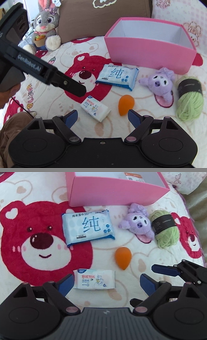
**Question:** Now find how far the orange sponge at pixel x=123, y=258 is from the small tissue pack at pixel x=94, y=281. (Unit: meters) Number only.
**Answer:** 0.085

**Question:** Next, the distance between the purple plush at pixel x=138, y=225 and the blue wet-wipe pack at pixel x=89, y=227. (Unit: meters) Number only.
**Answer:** 0.133

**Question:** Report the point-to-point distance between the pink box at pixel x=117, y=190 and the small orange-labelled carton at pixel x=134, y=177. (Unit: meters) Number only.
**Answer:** 0.164

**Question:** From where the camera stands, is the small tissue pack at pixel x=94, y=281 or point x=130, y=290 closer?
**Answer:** small tissue pack at pixel x=94, y=281

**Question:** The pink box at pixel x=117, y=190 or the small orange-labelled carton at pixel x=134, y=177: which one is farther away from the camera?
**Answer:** small orange-labelled carton

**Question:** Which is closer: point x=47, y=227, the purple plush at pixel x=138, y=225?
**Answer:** point x=47, y=227

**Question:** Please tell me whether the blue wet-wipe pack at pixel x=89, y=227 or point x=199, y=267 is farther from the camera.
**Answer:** blue wet-wipe pack at pixel x=89, y=227

